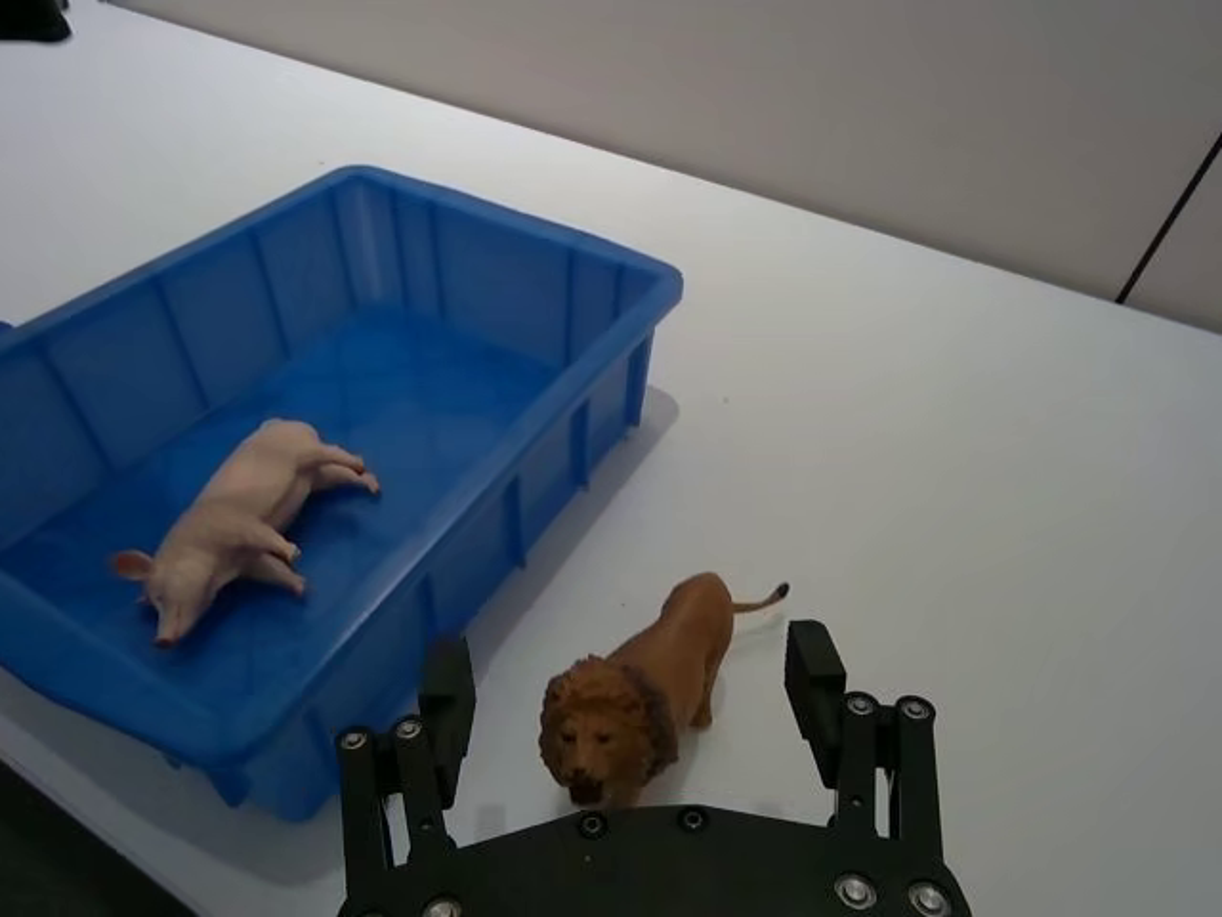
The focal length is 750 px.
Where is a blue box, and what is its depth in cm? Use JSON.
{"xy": [461, 339], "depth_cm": 38.0}
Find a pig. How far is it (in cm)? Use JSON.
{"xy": [226, 539], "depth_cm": 25.2}
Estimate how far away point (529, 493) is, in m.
0.271
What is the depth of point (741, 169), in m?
0.529
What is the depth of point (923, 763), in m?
0.139
